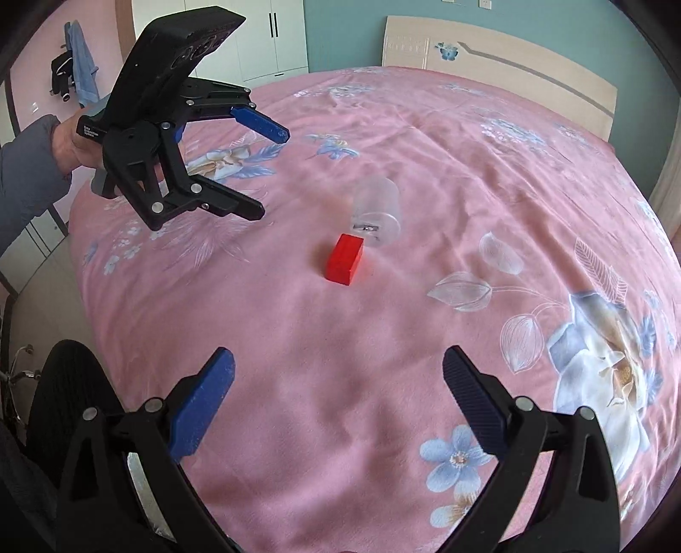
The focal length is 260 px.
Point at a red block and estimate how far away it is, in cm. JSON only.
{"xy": [346, 256], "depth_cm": 21.0}
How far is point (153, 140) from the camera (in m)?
0.120
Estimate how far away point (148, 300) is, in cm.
19.6
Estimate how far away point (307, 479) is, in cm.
11.8
